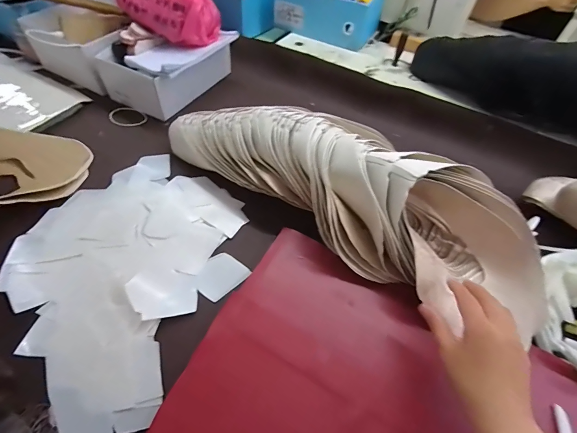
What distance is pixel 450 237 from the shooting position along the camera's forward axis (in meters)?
0.46

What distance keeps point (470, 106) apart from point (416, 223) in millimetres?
318

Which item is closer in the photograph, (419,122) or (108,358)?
(108,358)

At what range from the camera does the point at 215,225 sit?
484 millimetres

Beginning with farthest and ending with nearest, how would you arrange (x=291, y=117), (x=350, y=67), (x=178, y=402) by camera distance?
(x=350, y=67) → (x=291, y=117) → (x=178, y=402)

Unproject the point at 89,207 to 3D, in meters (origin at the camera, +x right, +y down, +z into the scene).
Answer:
(-0.315, -0.014, 0.480)

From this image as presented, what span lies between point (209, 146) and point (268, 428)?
398 mm

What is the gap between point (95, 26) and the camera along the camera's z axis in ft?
2.10

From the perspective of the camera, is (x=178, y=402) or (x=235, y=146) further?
(x=235, y=146)

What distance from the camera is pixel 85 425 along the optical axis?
0.32 meters

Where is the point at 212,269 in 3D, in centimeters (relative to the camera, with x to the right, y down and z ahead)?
(-11.0, 7.7, 43.9)

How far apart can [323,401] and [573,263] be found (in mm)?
376

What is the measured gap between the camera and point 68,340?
0.36m

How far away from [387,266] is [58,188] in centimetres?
53.5

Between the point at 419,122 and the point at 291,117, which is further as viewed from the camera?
the point at 419,122

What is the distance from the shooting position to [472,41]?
583 mm

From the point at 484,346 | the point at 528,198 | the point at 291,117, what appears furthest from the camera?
the point at 528,198

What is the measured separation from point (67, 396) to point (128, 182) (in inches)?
12.48

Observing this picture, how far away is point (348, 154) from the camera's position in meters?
0.41

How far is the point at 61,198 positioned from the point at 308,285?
1.392 ft

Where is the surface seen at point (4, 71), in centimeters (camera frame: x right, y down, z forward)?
(-64.4, -32.8, 68.9)

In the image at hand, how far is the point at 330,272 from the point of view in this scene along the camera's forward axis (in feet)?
1.40

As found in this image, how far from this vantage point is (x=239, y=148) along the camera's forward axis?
18.73 inches
